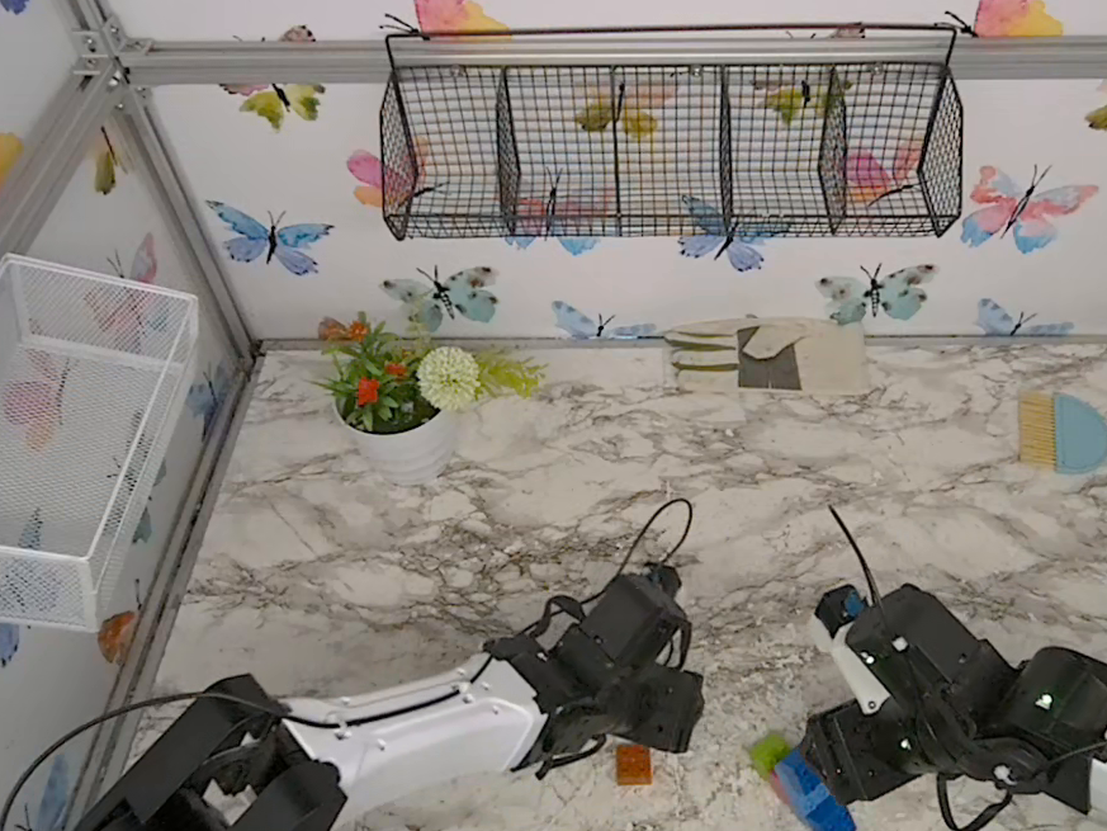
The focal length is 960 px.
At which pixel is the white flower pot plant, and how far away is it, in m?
(396, 396), 0.987 m
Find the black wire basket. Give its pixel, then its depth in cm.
(514, 130), 99.4 cm
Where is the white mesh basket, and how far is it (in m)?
(41, 425), 0.894 m
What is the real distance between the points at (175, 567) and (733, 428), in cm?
66.3
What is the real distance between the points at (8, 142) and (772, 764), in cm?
88.0
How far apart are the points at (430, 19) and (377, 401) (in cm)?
38.3
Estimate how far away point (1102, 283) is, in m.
1.20
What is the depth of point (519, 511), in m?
1.07
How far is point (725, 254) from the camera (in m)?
1.18
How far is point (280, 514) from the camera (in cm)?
106.9
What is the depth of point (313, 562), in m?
1.03
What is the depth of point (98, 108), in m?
0.94
